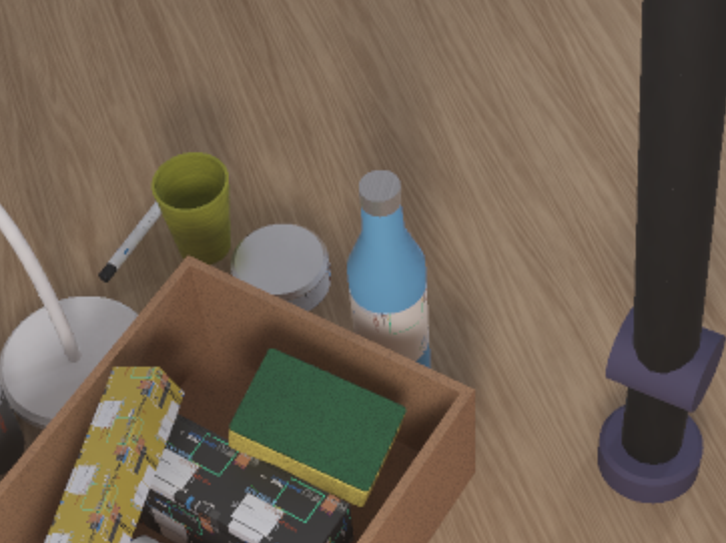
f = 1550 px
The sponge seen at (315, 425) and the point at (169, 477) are 118 mm apart.
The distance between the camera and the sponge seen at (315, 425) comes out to 1135 mm.
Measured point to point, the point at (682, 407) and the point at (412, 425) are 219 mm apart.
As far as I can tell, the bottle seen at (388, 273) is 1169 mm from the camera.
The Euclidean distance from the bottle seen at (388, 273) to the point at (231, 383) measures 207 mm.
